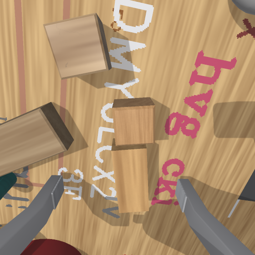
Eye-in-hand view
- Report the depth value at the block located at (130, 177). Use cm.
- About 11.5cm.
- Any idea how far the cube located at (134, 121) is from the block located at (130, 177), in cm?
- About 4.3cm.
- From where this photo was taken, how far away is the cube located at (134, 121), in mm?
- About 93mm.
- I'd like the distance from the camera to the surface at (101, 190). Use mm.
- About 142mm.
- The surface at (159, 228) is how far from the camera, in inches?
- About 6.3in.
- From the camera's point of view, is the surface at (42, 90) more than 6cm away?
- Yes.
